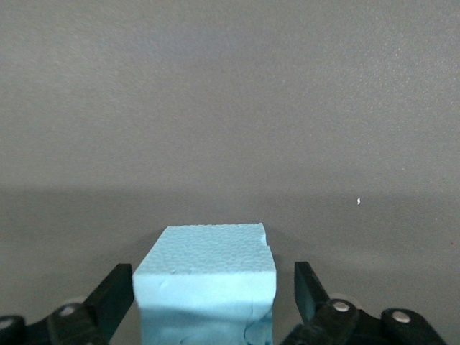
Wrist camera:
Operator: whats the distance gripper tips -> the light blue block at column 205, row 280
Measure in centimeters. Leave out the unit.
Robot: 6
